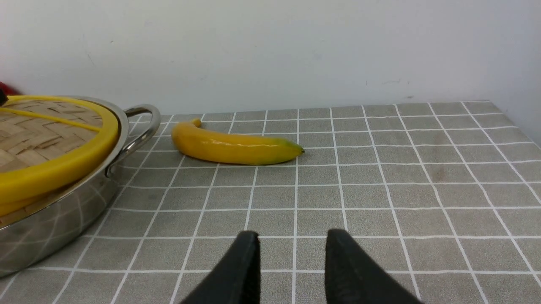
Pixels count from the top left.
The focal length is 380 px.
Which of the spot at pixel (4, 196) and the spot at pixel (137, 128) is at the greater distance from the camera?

the spot at pixel (137, 128)

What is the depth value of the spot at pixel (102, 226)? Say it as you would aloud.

thirty-eight centimetres

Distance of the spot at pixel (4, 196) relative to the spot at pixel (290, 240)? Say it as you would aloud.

twenty-three centimetres

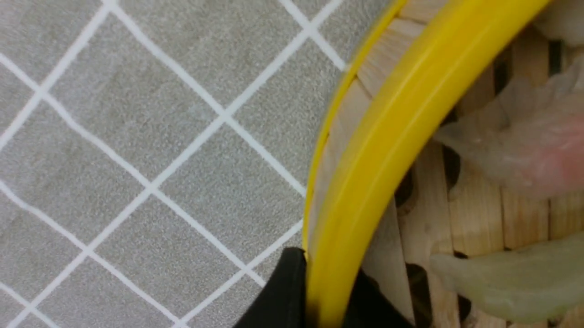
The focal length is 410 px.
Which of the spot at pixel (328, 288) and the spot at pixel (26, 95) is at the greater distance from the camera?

the spot at pixel (26, 95)

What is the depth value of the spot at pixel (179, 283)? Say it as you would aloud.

sixteen centimetres

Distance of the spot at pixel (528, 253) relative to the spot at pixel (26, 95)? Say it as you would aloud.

seventeen centimetres

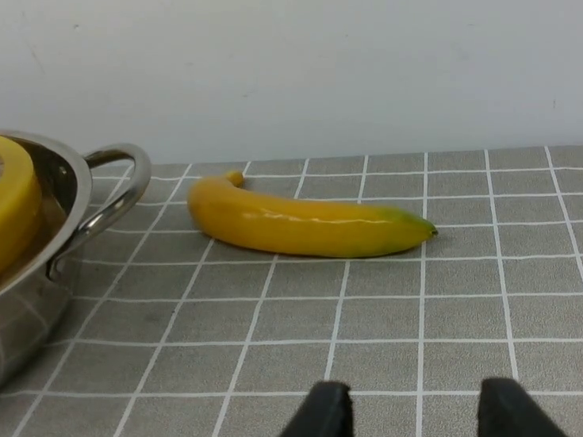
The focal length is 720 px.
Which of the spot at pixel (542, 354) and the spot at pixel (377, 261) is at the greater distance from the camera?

the spot at pixel (377, 261)

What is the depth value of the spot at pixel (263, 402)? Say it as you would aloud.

thirty-five centimetres

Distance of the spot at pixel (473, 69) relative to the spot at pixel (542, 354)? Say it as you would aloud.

twenty-six centimetres

